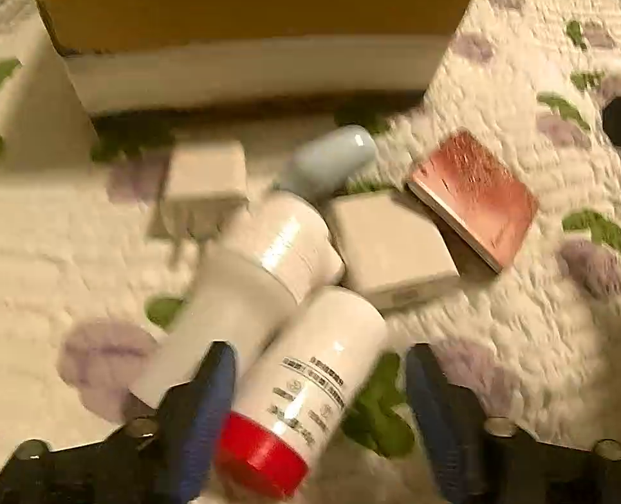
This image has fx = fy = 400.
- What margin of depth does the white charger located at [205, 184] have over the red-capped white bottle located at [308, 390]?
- 54 mm, approximately.
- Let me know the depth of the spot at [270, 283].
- It's about 139 mm away.
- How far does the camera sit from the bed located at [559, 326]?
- 162 mm.
